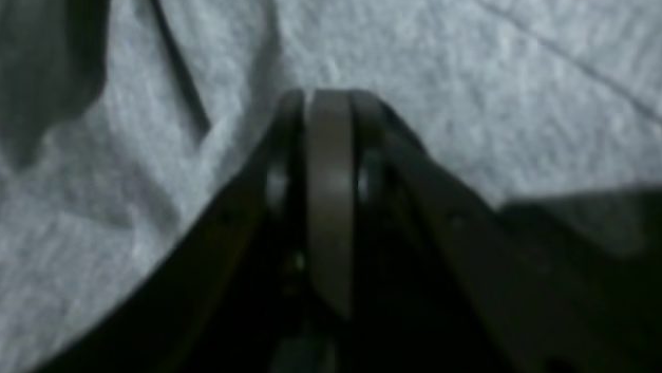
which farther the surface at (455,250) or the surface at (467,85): the surface at (467,85)
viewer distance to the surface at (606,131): 8.9 cm
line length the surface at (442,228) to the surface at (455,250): 0.5 cm
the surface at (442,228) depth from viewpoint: 7.8 cm
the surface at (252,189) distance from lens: 8.8 cm
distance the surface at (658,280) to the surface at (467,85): 4.3 cm
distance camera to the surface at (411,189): 8.6 cm
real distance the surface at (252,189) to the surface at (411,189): 2.4 cm
